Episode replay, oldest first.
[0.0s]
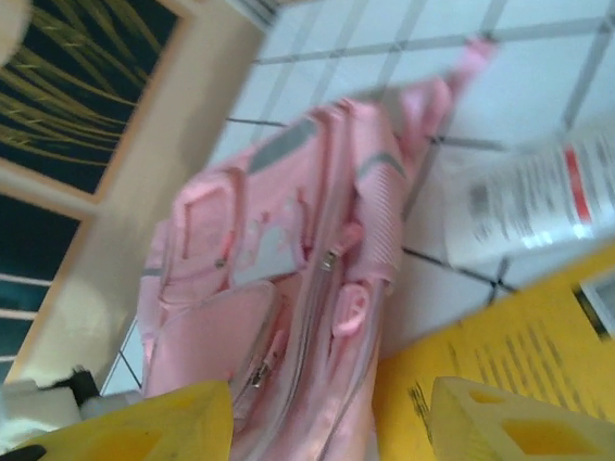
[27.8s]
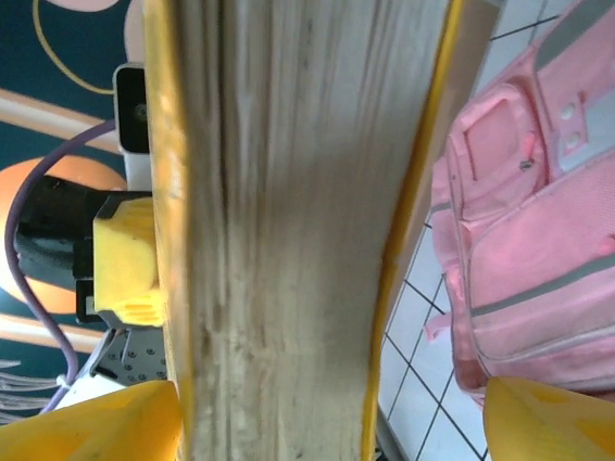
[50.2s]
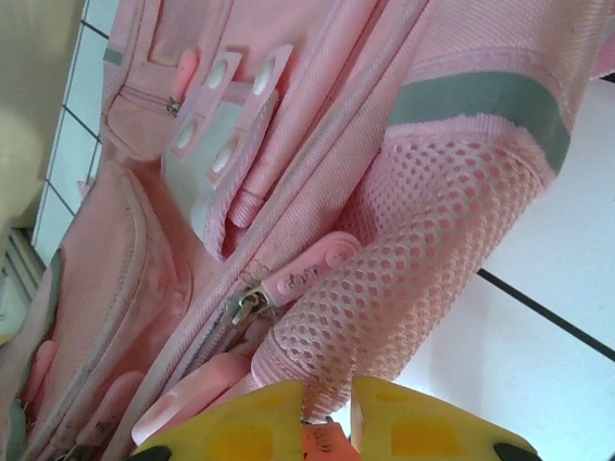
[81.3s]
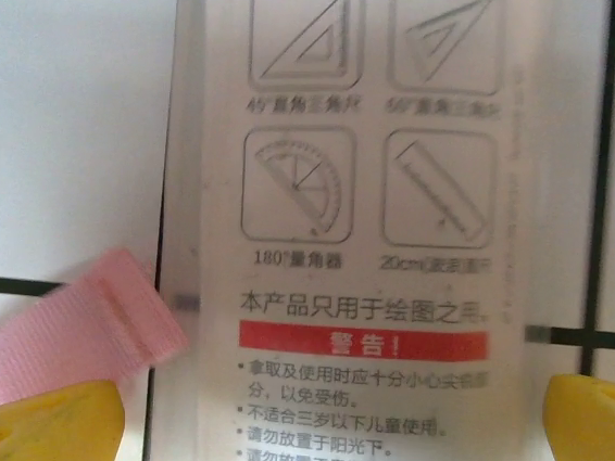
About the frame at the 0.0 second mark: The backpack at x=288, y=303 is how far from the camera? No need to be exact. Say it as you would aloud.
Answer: thirty-four centimetres
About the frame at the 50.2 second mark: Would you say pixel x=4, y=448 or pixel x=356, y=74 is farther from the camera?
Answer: pixel x=4, y=448
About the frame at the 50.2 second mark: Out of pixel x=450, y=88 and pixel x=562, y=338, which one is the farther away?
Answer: pixel x=562, y=338
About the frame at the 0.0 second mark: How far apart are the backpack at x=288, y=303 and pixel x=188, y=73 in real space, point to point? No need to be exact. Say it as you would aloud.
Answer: fifty centimetres
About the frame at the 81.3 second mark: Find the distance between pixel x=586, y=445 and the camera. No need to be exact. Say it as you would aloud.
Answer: eight centimetres
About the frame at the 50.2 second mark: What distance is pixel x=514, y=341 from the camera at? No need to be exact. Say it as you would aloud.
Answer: twenty centimetres
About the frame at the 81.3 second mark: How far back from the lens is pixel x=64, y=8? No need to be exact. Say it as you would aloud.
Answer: ten centimetres
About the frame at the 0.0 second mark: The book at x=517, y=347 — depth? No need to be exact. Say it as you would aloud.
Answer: twenty-five centimetres
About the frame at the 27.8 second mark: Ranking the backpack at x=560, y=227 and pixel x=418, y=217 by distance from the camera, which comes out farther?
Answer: pixel x=418, y=217
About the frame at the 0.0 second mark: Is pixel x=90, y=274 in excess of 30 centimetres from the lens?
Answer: yes
